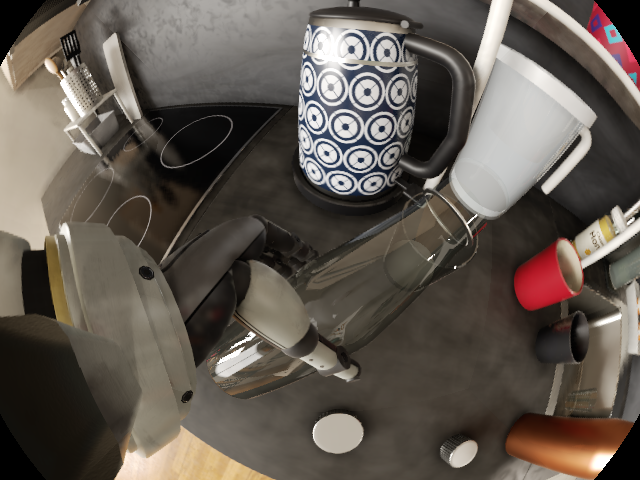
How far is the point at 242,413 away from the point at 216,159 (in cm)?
38.8

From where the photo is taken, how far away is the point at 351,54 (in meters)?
0.129

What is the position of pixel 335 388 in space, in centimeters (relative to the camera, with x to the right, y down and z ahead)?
(1.6, 15.4, 19.1)

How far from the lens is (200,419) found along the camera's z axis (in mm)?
169

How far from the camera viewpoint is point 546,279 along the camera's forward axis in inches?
6.32

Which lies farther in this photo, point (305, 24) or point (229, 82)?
point (229, 82)

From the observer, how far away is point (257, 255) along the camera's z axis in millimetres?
95

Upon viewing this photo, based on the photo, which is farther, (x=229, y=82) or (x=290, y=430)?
(x=229, y=82)

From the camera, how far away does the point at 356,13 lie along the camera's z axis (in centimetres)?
10.2

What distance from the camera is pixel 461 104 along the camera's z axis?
127 millimetres

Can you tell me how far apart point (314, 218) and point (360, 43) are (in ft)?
0.689

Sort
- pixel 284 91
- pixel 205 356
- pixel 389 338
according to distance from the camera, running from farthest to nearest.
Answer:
pixel 284 91
pixel 389 338
pixel 205 356

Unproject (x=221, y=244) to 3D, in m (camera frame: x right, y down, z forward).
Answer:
(-0.036, 0.002, 0.075)

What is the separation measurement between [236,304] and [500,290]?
0.321m

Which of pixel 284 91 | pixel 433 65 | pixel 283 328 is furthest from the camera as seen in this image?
pixel 284 91

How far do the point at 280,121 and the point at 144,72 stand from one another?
575mm

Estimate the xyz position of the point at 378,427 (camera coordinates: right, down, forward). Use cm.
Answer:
(6.2, 19.8, 16.7)

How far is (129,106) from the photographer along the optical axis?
1.576 ft

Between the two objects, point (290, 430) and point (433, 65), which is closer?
point (290, 430)

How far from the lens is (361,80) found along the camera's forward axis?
0.147m

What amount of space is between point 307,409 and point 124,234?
1.309ft

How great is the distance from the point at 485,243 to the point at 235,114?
547 millimetres

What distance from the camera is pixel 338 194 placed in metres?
0.269
